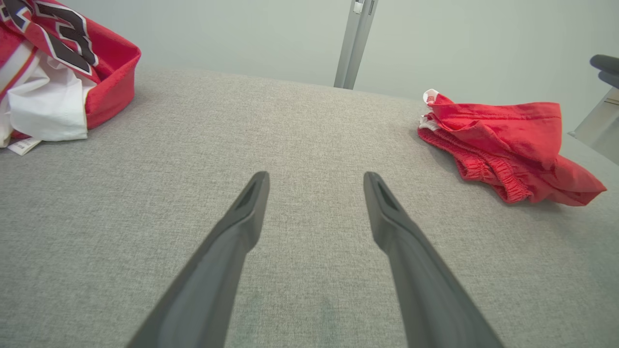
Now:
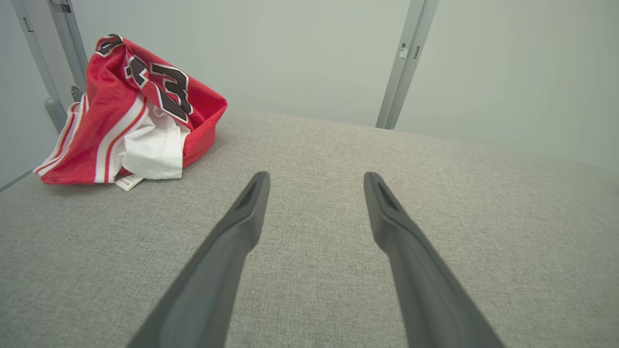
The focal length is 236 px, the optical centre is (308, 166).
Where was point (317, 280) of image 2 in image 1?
hidden
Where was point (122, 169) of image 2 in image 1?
[14, 131]
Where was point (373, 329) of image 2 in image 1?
[291, 278]
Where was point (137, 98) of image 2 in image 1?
[22, 45]
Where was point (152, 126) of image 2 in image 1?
[45, 80]
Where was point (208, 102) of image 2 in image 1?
[115, 50]
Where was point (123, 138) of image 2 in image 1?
[7, 93]
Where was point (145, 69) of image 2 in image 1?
[25, 8]
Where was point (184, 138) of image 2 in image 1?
[87, 92]
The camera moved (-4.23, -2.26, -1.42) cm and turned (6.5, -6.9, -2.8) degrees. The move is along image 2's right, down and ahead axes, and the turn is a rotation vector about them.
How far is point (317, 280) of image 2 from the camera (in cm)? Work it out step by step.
Match in image 1: hidden, so can't triangulate
Depth by eye ≈ 18.3 cm
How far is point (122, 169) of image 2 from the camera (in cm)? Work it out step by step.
Match in image 1: (14, 131)
Lens distortion: too large to triangulate
Depth by eye ≈ 24.0 cm
